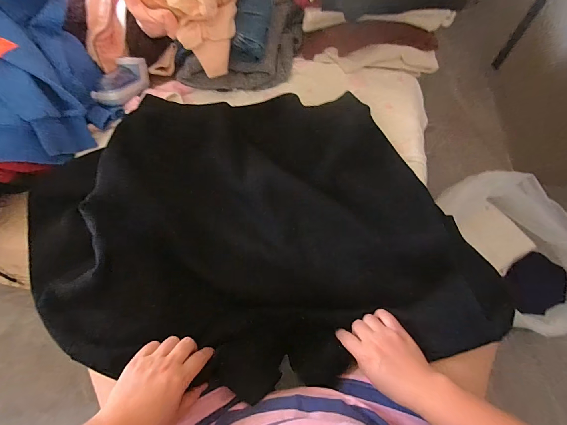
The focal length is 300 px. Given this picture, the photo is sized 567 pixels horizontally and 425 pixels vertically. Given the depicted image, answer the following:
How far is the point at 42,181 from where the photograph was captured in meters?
0.49

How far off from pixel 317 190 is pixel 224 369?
296mm

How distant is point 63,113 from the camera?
0.49m

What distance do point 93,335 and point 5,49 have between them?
43.7cm

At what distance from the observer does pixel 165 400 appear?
0.33 metres

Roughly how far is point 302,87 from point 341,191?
0.905ft

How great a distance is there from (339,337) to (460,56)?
55.66 inches

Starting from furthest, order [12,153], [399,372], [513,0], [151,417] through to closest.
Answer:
1. [513,0]
2. [12,153]
3. [399,372]
4. [151,417]

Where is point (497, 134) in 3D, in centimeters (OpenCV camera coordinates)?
(77.4, -28.3, 108.1)

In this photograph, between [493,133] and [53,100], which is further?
[493,133]

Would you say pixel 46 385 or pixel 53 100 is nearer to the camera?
pixel 53 100

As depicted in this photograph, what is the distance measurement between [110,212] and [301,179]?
0.925 feet

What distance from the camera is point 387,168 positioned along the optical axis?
19.24 inches

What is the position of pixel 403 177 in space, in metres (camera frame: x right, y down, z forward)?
(0.194, -0.056, 0.485)

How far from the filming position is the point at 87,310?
387 mm

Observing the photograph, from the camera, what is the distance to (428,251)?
1.479ft

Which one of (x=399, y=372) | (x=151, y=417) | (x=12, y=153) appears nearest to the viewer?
(x=151, y=417)

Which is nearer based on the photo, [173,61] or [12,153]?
[12,153]

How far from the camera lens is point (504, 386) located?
828 millimetres

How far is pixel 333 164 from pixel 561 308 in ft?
1.88

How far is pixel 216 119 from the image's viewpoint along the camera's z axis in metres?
0.51

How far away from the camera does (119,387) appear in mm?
331

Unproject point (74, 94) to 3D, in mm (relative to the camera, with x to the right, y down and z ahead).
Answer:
(-355, -201, 509)
